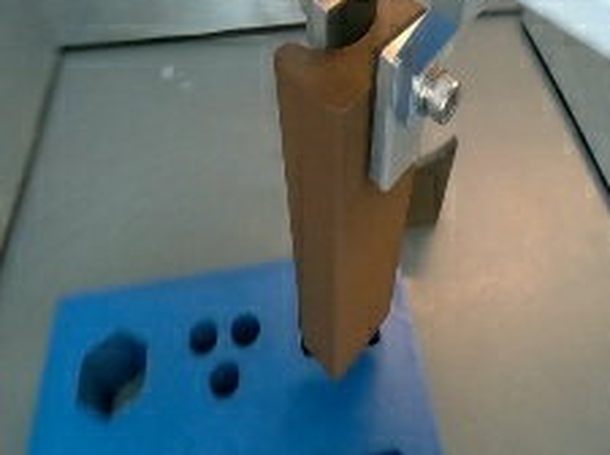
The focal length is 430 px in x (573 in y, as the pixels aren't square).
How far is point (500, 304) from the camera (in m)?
0.34
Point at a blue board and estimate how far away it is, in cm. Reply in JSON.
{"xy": [164, 402], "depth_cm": 24.7}
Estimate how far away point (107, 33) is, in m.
0.47
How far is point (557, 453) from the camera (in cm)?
29.0
